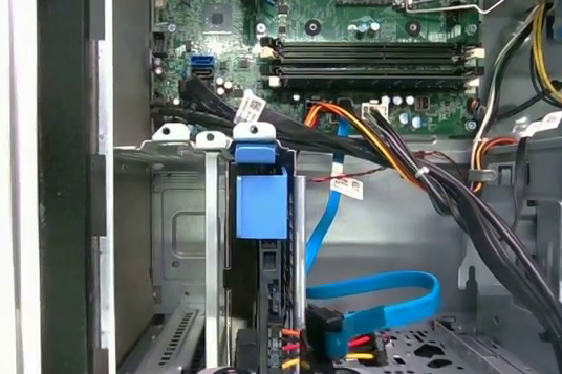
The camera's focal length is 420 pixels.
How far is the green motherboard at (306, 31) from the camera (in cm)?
31.5
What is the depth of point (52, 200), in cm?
15.6
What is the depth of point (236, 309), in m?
0.178
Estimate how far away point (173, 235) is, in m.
0.326
